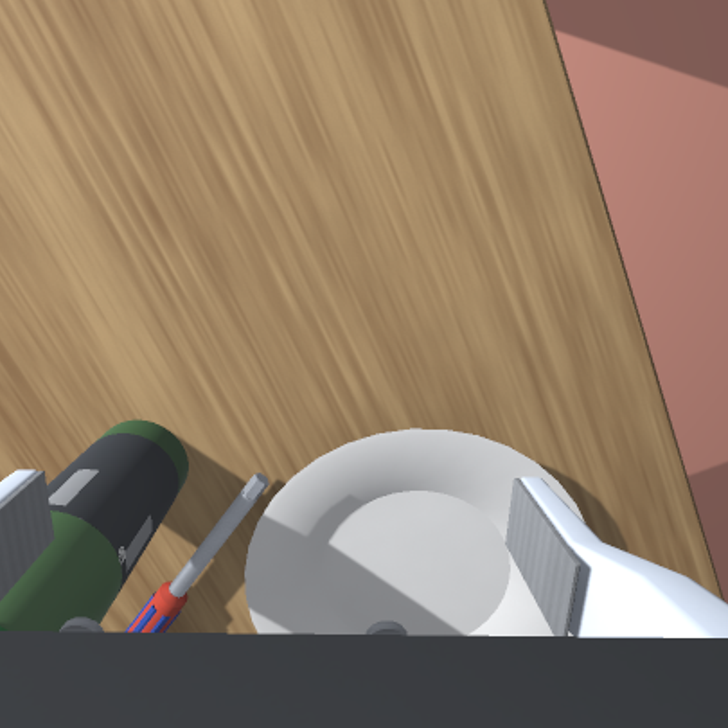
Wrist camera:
Estimate the distance from the camera to the bottle @ (96, 527).
161 millimetres
What's the depth to the plate @ (396, 541)?
247 millimetres
Can you tell me whether the screwdriver @ (177, 590) or pixel (558, 213) is closer to the camera?
Pixel (558, 213)
How far does the camera sit from pixel (585, 245)?
214 millimetres
Please tell me the depth of pixel (44, 62) as seen from the camera.
187 millimetres
What's the z-distance of pixel (628, 437) from the camera?
239 millimetres
As seen in the photo, which lies farther from the camera: pixel (234, 146) or pixel (680, 279)?
Pixel (680, 279)
